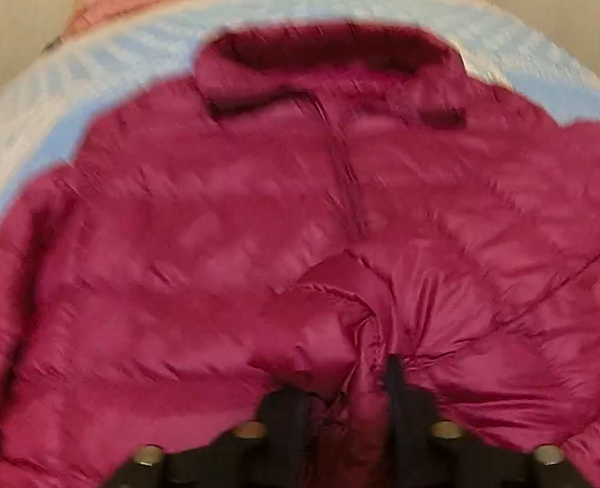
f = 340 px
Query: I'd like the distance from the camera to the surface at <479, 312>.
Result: Roughly 12.9 cm.
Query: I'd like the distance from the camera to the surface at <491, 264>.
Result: Roughly 14.7 cm.
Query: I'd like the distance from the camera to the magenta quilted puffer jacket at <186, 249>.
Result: Roughly 17.4 cm.
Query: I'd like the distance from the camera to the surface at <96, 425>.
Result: Roughly 11.4 cm.
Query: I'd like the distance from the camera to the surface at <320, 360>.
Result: Roughly 12.1 cm.
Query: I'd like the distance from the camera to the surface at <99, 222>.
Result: Roughly 18.8 cm.
